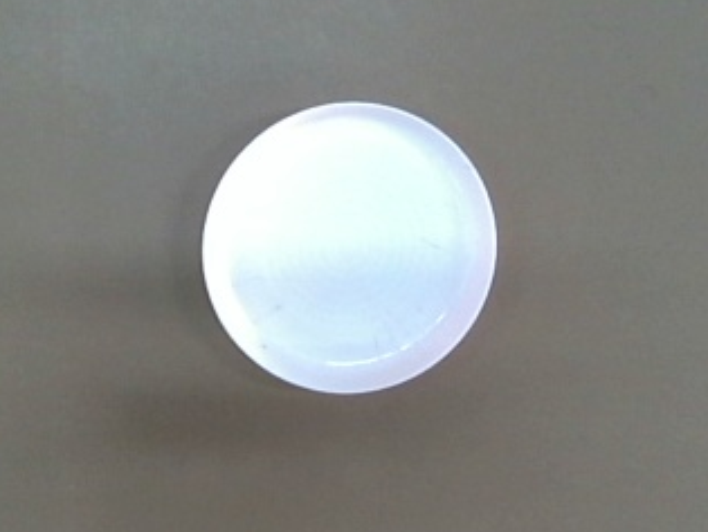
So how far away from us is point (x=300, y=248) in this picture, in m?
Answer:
0.562 m
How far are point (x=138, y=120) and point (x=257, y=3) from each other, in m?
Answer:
0.103 m
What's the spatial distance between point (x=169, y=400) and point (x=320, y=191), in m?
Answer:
0.171 m
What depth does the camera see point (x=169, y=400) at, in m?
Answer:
0.571 m
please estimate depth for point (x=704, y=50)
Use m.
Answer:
0.585 m
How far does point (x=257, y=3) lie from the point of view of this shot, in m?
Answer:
0.537 m
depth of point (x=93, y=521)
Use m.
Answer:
0.577 m
